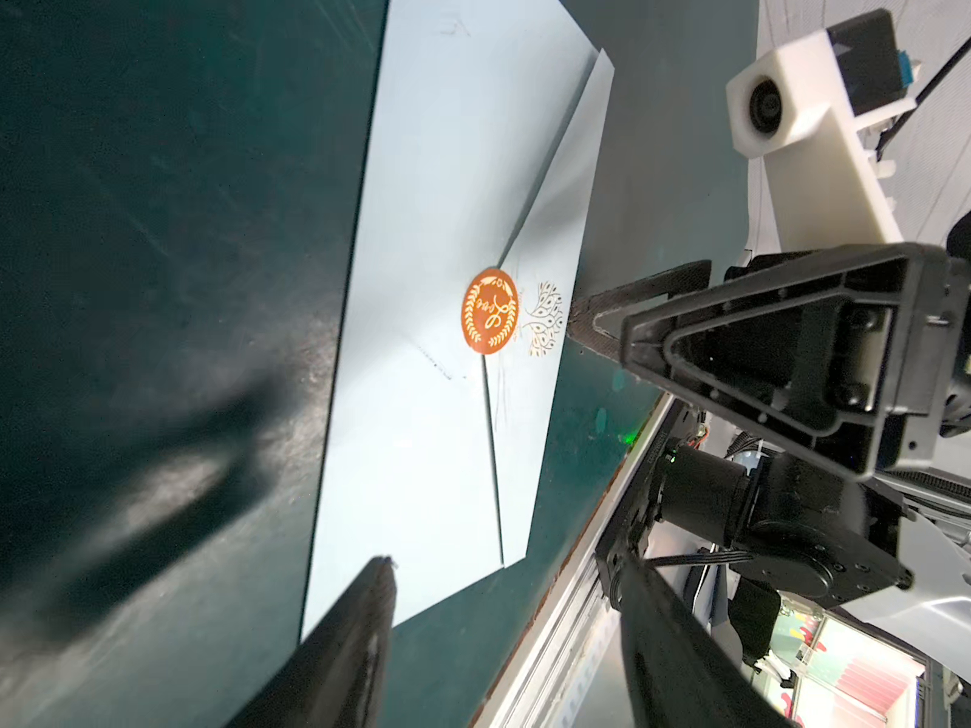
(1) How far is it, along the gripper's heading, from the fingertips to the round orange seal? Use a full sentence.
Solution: Counting only the direction the gripper points, the round orange seal is ahead of the jaw tips by 87 millimetres.
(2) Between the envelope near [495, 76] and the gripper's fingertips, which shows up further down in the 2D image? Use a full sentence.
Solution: In the 2D image, the gripper's fingertips appear further down.
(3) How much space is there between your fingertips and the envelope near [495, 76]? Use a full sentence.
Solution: The straight-line distance between the gripper tips and the envelope near [495, 76] is 143 millimetres.
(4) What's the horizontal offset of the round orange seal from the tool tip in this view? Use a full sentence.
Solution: The horizontal offset in the image from the tool tip to the round orange seal is 8 millimetres left.
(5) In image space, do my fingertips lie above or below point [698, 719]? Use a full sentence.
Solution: In the frame, the fingertips are above point [698, 719].
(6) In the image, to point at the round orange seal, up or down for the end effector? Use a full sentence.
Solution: In the gripper's camera frame, the direction toward the round orange seal is up.
